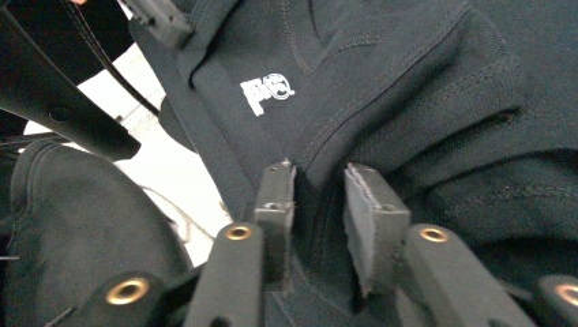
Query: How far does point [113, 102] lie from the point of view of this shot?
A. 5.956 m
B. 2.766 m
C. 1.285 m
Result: C. 1.285 m
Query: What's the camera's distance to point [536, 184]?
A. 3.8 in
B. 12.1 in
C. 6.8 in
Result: A. 3.8 in
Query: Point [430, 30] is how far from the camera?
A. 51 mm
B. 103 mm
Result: B. 103 mm
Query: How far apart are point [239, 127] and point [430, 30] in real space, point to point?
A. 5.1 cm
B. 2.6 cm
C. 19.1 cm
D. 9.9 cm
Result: D. 9.9 cm
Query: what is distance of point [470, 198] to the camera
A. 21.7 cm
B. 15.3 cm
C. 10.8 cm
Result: C. 10.8 cm
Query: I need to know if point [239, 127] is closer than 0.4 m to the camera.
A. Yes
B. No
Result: A. Yes
